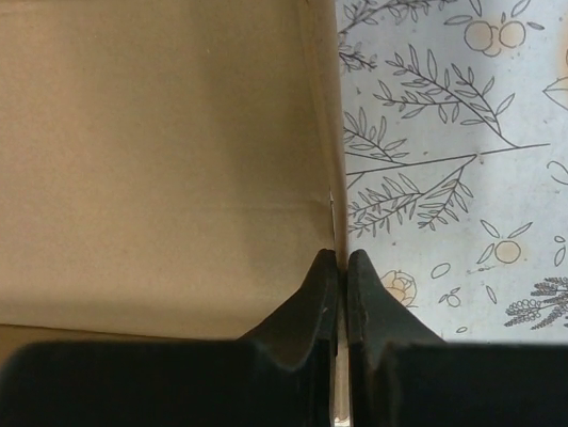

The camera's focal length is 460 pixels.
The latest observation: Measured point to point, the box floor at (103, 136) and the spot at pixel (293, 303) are 10.0cm apart.
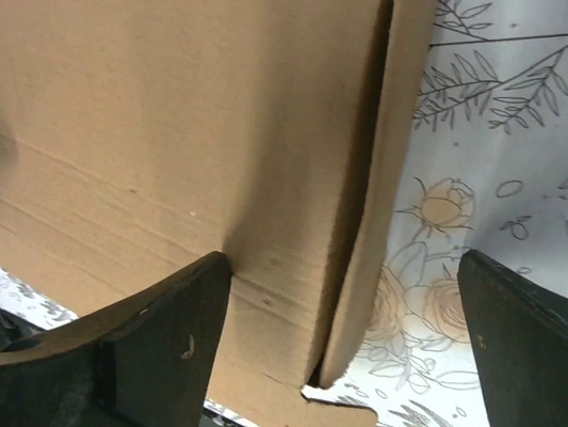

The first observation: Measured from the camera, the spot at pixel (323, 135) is 14.0cm away.
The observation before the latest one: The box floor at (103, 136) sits 16.3cm from the camera.
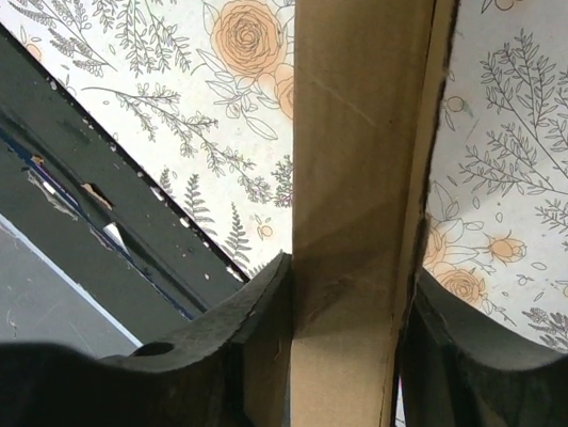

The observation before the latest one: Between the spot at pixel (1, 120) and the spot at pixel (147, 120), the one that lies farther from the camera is the spot at pixel (1, 120).
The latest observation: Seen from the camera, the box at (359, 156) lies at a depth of 10.9cm.
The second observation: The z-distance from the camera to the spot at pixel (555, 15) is 10.7cm.
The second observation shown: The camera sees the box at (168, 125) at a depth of 15.2cm.
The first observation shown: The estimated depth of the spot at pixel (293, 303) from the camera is 9.9cm.
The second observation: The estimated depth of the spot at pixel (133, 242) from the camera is 18.1cm.
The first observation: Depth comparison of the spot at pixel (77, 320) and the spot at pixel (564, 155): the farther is the spot at pixel (77, 320).
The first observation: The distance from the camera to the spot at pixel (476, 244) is 16.4cm.
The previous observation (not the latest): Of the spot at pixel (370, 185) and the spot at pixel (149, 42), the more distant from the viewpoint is the spot at pixel (149, 42).
